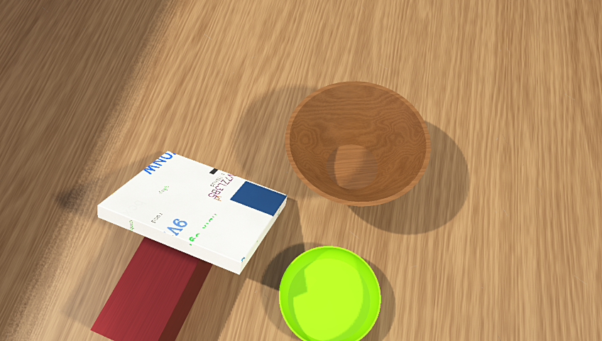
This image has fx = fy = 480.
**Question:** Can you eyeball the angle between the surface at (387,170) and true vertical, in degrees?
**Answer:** 35

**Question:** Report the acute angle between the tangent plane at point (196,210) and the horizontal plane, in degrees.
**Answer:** 32

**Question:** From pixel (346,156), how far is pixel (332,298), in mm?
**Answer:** 111

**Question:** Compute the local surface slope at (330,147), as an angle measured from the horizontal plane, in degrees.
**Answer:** 54

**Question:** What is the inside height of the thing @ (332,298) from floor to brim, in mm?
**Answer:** 10

